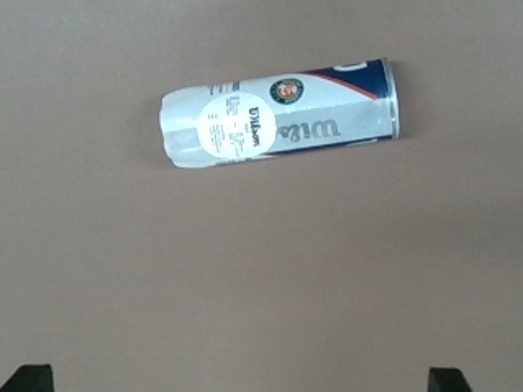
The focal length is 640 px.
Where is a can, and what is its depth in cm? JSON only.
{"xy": [343, 104], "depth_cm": 55.3}
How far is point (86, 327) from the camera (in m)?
0.68
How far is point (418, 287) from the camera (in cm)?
65.6
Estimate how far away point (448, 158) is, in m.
0.63
